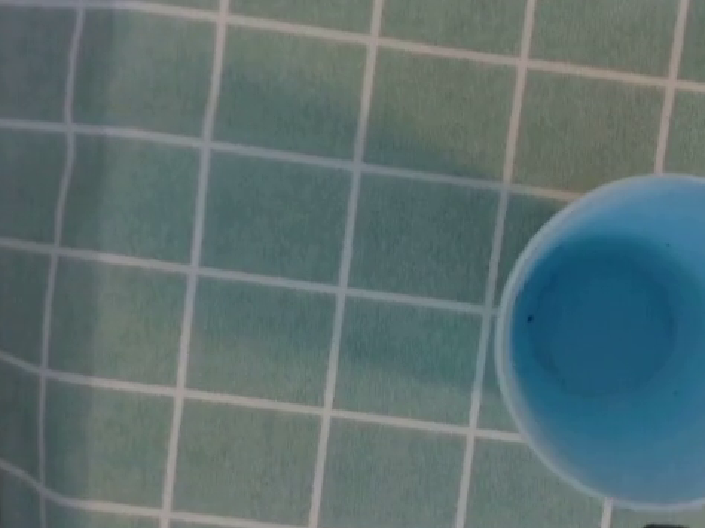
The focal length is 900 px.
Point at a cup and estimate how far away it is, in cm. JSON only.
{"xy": [661, 342], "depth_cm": 32.8}
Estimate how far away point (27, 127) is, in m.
0.330
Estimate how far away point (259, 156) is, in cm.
33.0
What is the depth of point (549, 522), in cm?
33.5
